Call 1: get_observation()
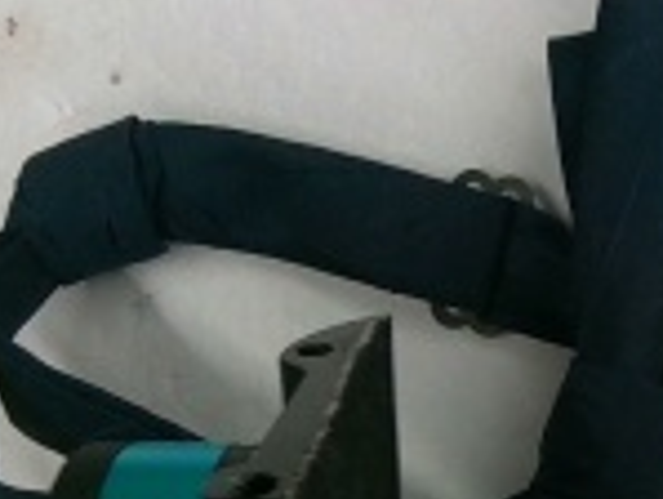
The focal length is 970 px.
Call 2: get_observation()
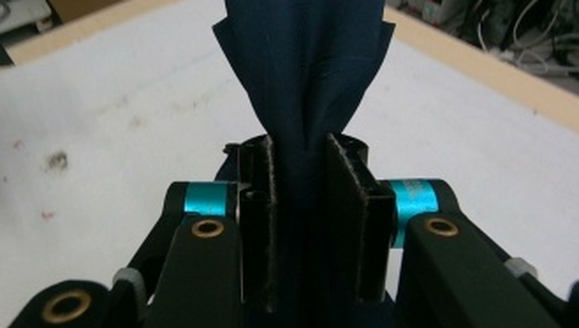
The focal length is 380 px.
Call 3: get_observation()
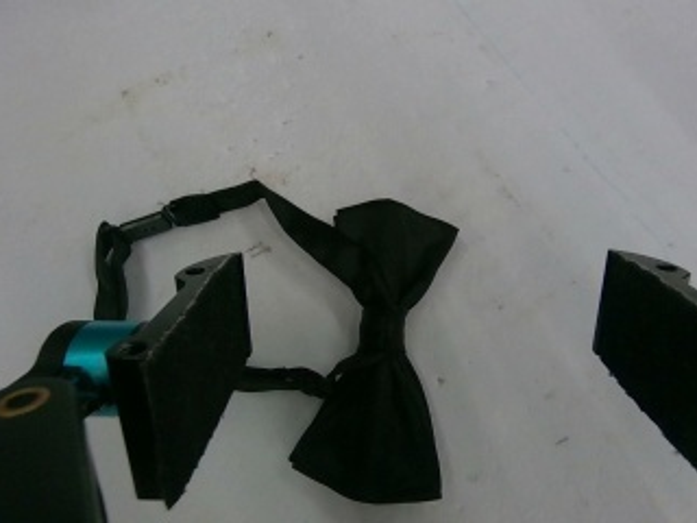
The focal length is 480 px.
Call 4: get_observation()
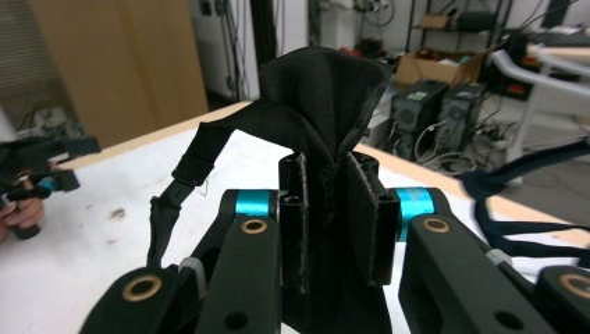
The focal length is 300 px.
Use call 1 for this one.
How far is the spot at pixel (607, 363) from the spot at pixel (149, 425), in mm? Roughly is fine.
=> 65 millimeters
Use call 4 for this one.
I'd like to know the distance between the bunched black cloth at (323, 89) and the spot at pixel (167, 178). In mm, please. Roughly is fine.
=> 432 millimeters
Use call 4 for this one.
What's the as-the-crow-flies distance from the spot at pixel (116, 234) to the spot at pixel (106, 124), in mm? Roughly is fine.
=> 1626 millimeters
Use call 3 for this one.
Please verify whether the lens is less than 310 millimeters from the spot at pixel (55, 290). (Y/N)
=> Y
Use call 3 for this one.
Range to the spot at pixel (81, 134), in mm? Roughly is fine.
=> 207 millimeters
